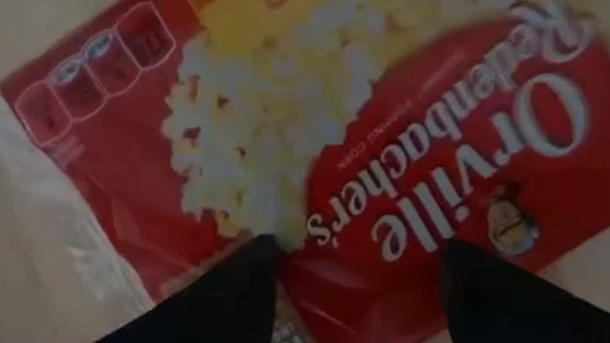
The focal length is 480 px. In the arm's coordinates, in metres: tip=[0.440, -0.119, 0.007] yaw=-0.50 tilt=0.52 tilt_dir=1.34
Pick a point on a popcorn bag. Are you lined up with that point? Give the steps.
Popcorn bag: pixel (400, 76)
Going straight down, the gripper lands at: (367, 262)
Offset right in the image ≈ 0.008 m
Offset up in the image ≈ 0.040 m
Image right, in the arm's axes = (cos(yaw), sin(yaw)) = (cos(-0.50), sin(-0.50)) = (0.878, -0.479)
Image up, in the arm's axes = (-sin(yaw), cos(yaw)) = (0.479, 0.878)
Move = offset right × image right + offset up × image up = 0.008 × (0.878, -0.479) + 0.040 × (0.479, 0.878) = (0.026, 0.031) m
New position = tip + move = (0.440, -0.119) + (0.026, 0.031) = (0.466, -0.088) m
Length of the move = √(0.026² + 0.031²) = 0.040 m
Lined up (within 0.02 m)? 0.040 ≥ 0.02, so no
